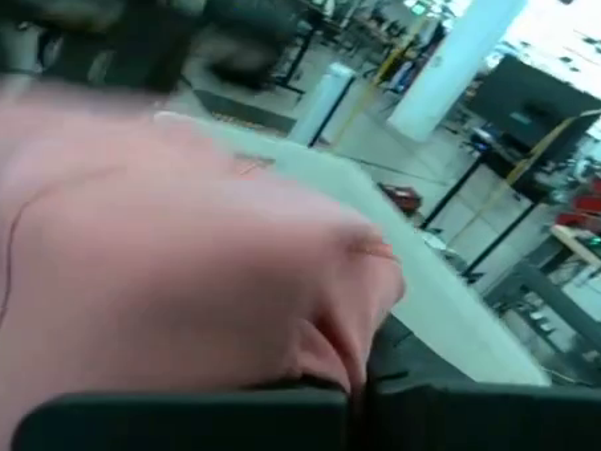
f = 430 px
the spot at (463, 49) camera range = 4.36 metres.
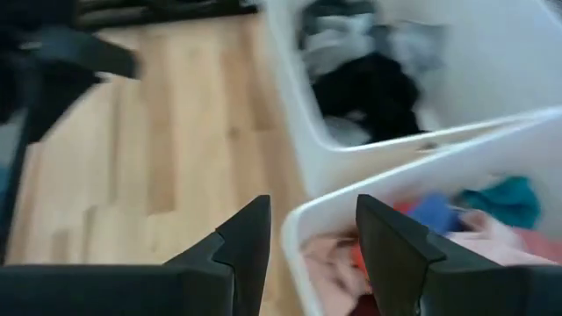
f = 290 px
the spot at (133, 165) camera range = 0.45 metres.
